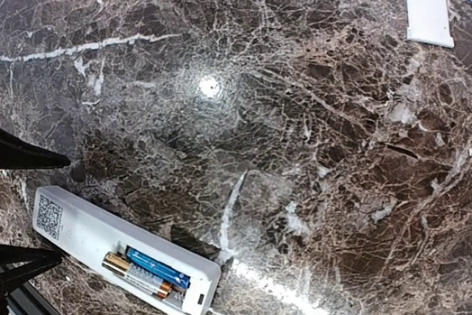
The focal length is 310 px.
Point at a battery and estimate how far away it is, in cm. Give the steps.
Position in the image: (131, 272)
Endpoints: (105, 258), (169, 293)
Apparent size = sqrt((169 - 105)^2 + (293 - 258)^2) = 73 px
Actual size ≈ 4.3 cm
Depth = focal length * actual size / apparent size = 310 * 4.3 / 73 = 18.3 cm
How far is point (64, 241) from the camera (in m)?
0.20
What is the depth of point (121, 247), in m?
0.18
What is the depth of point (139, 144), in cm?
19.1
